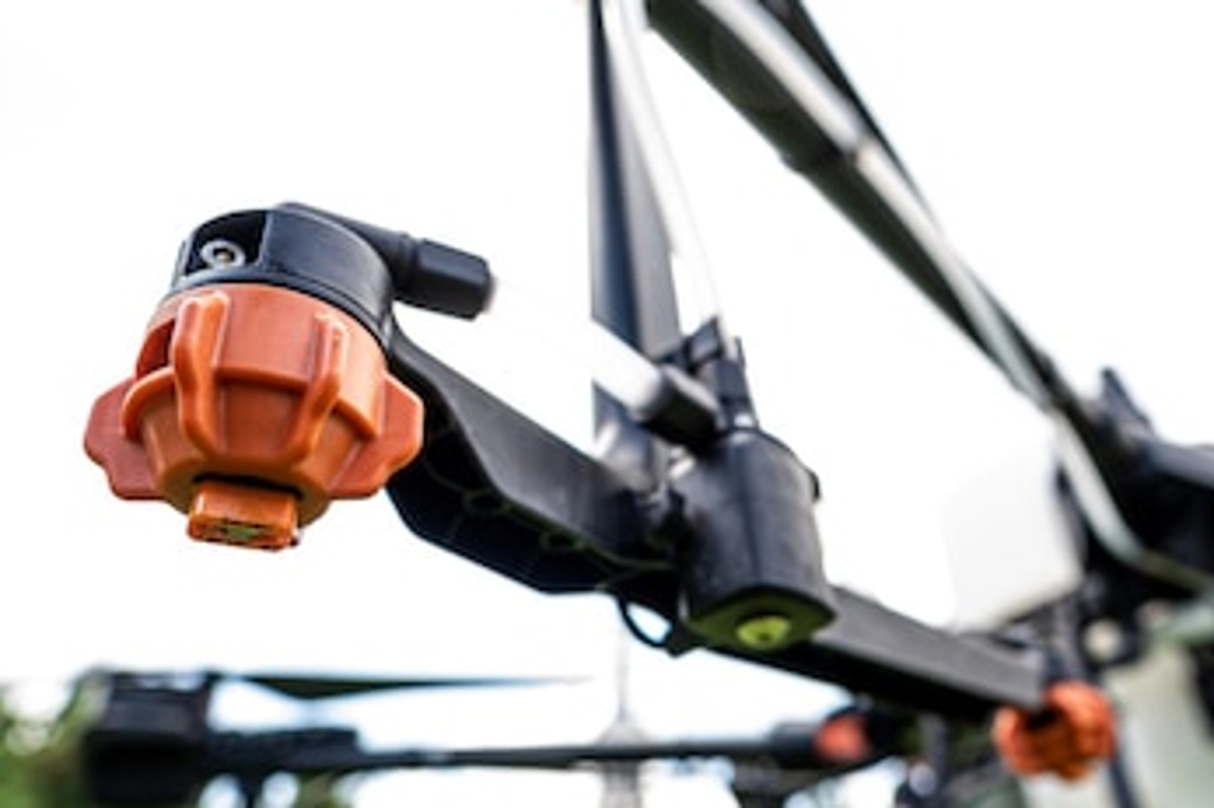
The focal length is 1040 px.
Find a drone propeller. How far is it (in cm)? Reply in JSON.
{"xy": [379, 683], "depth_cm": 155.6}
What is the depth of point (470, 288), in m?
0.943
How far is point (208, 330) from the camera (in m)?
0.825
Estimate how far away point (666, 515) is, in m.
1.011
